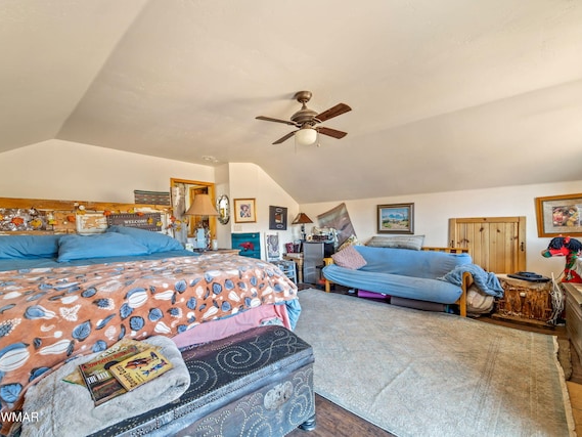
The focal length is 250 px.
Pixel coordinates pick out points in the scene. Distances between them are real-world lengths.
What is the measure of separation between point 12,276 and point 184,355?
131 centimetres

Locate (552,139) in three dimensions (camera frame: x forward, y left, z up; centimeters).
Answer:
(284, -283, 85)

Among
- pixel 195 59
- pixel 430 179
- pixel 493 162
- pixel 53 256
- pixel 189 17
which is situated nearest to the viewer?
pixel 189 17

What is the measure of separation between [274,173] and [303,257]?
1.76 metres

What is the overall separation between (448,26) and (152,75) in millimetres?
2047

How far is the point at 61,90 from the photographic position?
1.83 metres

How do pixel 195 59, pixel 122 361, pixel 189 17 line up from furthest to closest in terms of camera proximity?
pixel 195 59
pixel 189 17
pixel 122 361

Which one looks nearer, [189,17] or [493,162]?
[189,17]

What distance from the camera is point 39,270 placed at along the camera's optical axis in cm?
178

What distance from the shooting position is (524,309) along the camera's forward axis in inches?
116

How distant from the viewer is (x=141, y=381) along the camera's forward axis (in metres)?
1.00

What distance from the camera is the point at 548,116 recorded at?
262 cm

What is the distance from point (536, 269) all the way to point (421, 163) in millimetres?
1988

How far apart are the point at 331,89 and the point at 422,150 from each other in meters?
1.87

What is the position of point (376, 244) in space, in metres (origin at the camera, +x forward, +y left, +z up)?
(4.54, -1.51, -0.45)

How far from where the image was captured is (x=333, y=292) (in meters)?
4.29

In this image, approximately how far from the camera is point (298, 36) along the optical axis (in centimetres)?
159

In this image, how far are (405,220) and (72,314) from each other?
14.8 feet

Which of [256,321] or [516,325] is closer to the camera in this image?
[256,321]

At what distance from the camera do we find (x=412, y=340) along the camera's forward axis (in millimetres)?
2515

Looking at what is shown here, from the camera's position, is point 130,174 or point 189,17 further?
point 130,174

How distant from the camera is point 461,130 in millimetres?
3023

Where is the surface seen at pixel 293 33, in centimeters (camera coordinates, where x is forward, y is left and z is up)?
(157, -1, 114)
